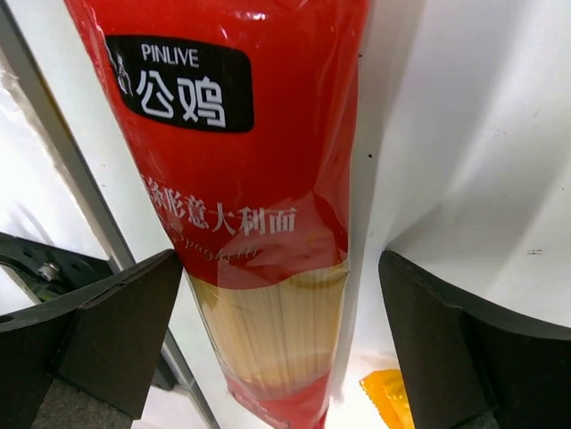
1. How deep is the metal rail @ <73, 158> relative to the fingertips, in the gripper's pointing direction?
about 4.5 cm
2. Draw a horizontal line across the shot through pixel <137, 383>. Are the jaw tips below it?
no
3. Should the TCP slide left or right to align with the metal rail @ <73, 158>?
left
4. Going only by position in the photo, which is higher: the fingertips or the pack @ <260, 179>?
the pack @ <260, 179>
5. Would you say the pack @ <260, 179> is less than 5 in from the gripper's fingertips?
yes
